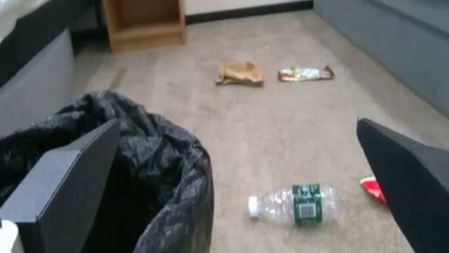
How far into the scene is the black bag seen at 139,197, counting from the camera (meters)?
0.349 m

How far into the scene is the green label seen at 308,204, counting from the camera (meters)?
0.559 m

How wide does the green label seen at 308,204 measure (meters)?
0.052 m

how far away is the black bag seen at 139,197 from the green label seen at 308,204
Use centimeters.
34.9 cm

